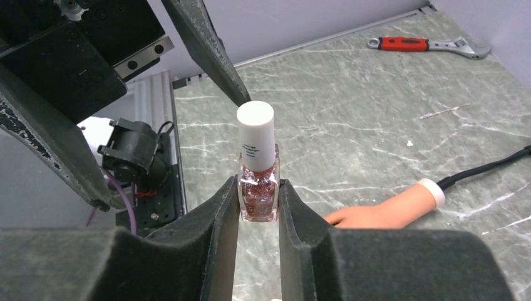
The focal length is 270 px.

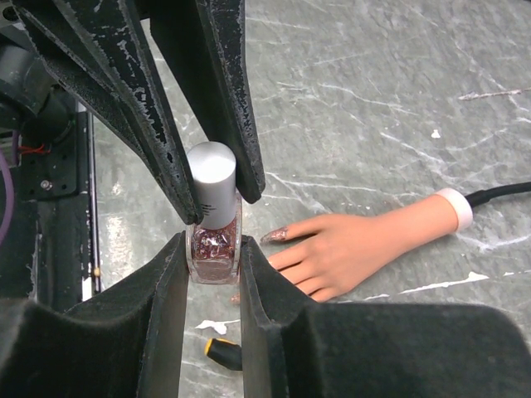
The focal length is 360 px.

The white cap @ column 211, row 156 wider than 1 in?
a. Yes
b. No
b. No
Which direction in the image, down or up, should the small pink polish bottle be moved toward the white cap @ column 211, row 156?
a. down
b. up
b. up
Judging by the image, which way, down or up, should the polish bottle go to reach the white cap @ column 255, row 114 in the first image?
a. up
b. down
a. up
